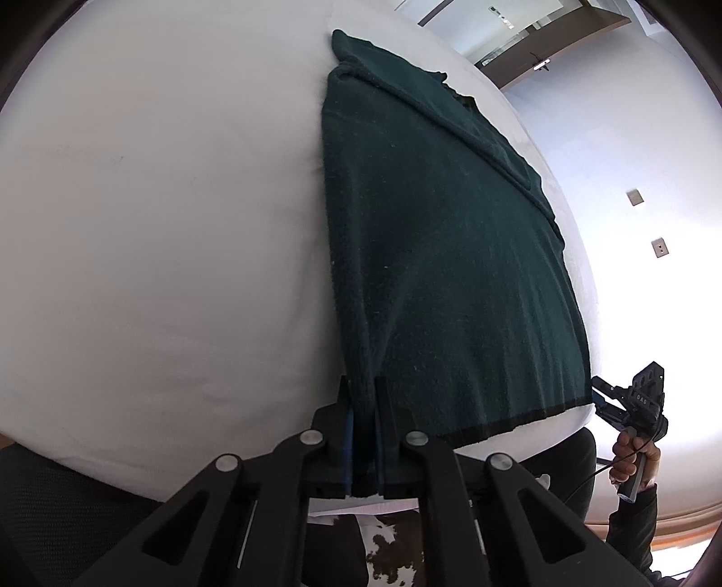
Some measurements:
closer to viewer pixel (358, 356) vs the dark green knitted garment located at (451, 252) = pixel (358, 356)
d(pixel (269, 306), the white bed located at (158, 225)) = 72mm
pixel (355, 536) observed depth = 117mm
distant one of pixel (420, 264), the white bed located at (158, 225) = pixel (420, 264)
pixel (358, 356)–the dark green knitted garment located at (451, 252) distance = 108mm
